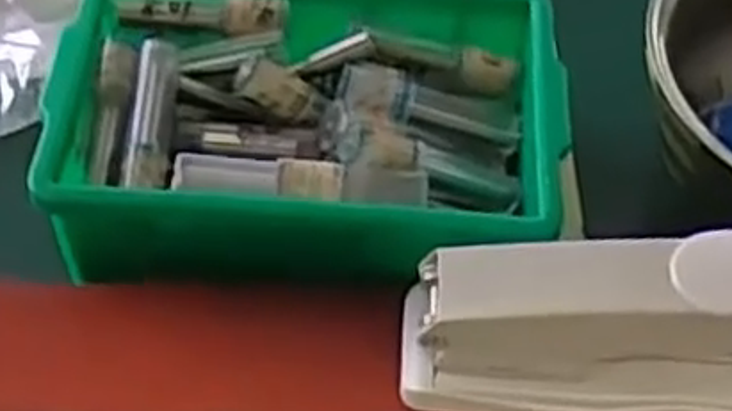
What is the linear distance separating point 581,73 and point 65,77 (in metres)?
0.214

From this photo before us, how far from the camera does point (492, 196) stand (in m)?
0.347

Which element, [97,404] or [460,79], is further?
[460,79]

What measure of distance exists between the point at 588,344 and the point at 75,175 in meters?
0.150

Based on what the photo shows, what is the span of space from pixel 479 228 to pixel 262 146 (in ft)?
0.239

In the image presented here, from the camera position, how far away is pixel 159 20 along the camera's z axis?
1.175ft

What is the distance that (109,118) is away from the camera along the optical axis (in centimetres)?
33.9

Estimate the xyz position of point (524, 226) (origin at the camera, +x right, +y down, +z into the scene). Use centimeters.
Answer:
(4.2, 0.6, 30.7)

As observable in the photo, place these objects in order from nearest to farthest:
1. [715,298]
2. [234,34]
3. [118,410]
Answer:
[715,298]
[118,410]
[234,34]

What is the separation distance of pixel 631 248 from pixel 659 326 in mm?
20

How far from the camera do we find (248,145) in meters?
0.343

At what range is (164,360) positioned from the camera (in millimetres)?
340

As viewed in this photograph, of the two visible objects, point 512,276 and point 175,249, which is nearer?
point 512,276

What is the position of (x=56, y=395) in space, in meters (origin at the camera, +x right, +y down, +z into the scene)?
(-0.089, 0.055, 0.328)

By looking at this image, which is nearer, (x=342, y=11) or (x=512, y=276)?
(x=512, y=276)

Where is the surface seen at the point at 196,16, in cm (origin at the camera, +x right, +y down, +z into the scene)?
(-5.2, -5.8, 35.7)

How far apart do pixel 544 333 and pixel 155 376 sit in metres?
0.119

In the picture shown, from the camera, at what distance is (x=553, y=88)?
0.337 meters

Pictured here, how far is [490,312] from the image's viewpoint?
0.281 metres

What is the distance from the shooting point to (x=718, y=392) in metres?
0.301

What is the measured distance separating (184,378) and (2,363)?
5.3 cm

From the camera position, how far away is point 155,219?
0.322 m

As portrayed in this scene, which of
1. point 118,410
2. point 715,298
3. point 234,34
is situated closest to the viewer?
point 715,298
